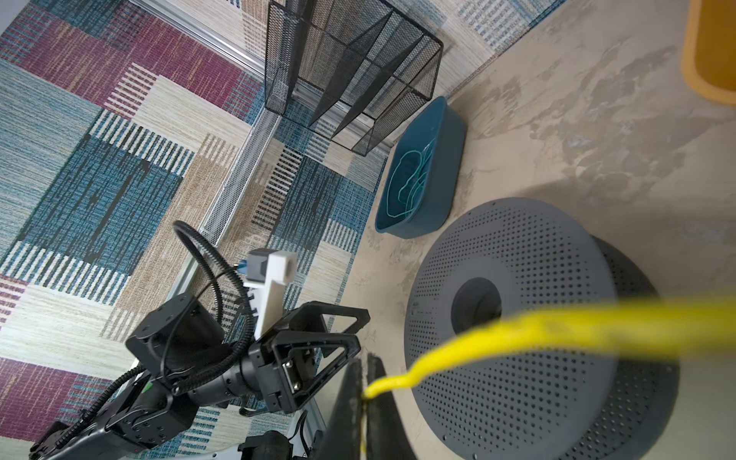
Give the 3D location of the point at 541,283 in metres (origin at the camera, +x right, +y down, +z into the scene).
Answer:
(0.124, 0.037, 0.181)

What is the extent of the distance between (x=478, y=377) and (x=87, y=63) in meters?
0.995

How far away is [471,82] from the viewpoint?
528mm

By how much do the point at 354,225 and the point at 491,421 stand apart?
2.283 ft

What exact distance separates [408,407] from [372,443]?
0.340 metres

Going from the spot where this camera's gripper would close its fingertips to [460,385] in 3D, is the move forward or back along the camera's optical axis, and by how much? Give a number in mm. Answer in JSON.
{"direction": "forward", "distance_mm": 114}

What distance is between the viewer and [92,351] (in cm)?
58.4

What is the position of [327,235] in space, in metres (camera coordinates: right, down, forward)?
(-0.116, 0.026, 0.814)

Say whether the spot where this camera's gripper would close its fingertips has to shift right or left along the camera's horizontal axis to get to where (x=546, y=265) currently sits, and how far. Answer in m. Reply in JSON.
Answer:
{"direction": "right", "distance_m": 0.130}

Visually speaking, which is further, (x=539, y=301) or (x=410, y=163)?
(x=410, y=163)

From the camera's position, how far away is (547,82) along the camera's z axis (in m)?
0.339

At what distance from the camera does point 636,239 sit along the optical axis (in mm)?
197

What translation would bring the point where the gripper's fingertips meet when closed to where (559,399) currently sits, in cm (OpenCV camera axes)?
(11.2, 4.2, 5.3)

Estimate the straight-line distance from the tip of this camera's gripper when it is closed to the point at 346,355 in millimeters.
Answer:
171

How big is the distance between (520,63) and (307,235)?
24.76 inches

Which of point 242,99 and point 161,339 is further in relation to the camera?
point 242,99

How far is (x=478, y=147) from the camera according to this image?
1.383ft

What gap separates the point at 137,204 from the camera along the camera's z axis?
0.641 metres

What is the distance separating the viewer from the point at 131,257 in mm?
626

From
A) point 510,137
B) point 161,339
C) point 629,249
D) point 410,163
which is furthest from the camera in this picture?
point 410,163

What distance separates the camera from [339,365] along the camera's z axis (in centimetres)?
24.8

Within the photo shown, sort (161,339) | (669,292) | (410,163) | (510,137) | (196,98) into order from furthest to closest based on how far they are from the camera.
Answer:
1. (196,98)
2. (410,163)
3. (510,137)
4. (161,339)
5. (669,292)

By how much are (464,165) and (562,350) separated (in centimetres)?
33.2

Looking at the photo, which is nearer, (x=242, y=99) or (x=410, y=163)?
(x=410, y=163)

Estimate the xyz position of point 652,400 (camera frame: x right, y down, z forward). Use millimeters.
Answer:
(177, 100, 159)

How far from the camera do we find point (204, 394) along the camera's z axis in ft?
0.909

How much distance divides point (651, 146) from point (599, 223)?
0.067 m
